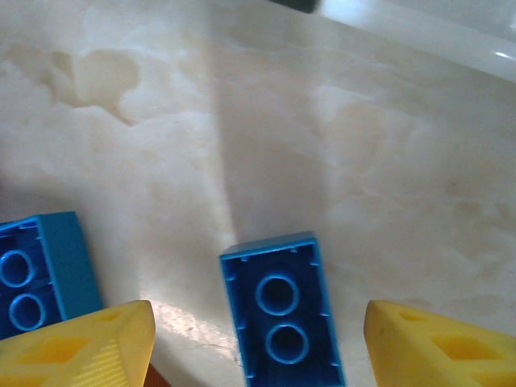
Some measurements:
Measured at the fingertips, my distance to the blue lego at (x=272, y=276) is 0.014 m.
